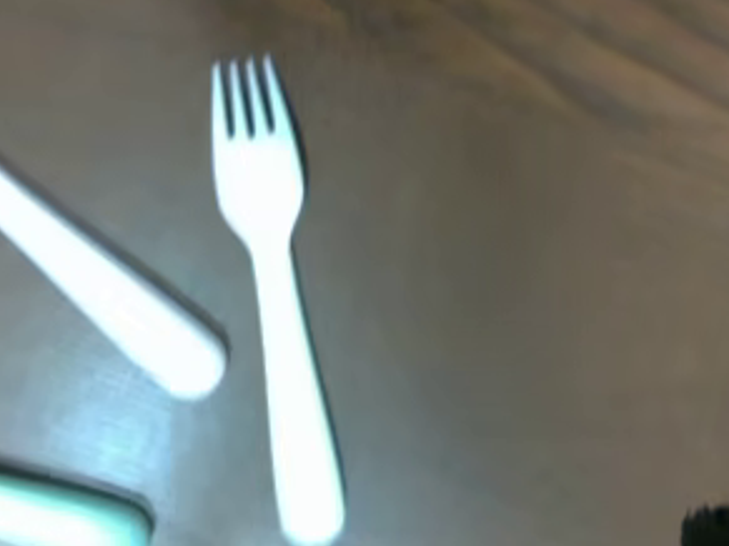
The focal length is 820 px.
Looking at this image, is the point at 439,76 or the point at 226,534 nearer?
the point at 439,76

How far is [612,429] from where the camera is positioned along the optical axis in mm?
285

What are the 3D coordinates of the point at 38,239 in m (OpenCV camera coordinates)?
(-0.102, -0.011, 0.248)

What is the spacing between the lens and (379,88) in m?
0.253

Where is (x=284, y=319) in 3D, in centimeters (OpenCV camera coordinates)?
(-2.6, 1.5, 26.3)

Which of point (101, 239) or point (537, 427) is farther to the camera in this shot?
point (537, 427)

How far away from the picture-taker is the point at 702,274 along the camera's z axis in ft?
0.912

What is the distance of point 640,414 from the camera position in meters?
0.285

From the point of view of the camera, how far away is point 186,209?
253mm

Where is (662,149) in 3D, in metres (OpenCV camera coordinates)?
(0.094, -0.040, 0.268)

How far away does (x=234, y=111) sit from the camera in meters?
0.247

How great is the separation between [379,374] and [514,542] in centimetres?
7.9

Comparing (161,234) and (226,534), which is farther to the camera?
(226,534)

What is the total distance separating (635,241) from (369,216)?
0.088 meters

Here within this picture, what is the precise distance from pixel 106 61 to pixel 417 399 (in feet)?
0.482

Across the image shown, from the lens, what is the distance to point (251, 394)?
267 mm

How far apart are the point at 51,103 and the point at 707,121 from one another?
20.6cm

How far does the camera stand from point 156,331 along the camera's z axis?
0.845ft

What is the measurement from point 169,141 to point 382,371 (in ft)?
0.333

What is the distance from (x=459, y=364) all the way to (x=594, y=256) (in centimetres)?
5.6

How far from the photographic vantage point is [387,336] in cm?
26.9
